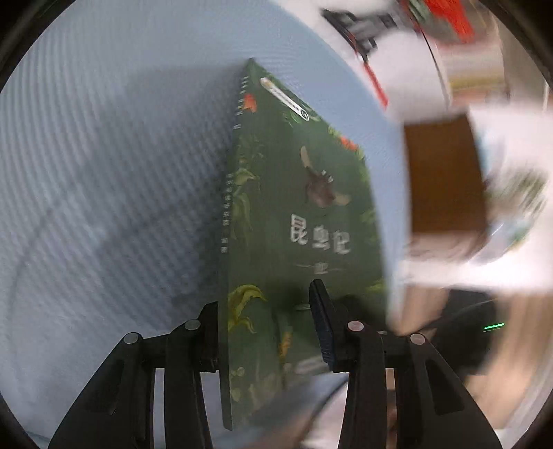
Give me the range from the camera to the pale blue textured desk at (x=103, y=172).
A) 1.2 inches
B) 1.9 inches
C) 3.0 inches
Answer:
C) 3.0 inches
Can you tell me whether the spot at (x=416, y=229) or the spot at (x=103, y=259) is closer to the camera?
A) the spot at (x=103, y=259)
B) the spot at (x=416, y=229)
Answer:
A) the spot at (x=103, y=259)
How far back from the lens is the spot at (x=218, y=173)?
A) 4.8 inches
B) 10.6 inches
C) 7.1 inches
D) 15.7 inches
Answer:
A) 4.8 inches
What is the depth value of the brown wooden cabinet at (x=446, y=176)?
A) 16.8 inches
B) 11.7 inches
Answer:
A) 16.8 inches
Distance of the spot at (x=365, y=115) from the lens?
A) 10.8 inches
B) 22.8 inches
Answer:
A) 10.8 inches
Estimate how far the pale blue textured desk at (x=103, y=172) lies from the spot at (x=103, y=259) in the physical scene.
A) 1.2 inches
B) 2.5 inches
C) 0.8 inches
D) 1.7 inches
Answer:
D) 1.7 inches
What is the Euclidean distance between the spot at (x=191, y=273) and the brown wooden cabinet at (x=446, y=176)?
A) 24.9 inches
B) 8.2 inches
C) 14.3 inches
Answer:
A) 24.9 inches
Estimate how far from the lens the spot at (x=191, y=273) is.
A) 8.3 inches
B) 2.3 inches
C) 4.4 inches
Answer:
C) 4.4 inches
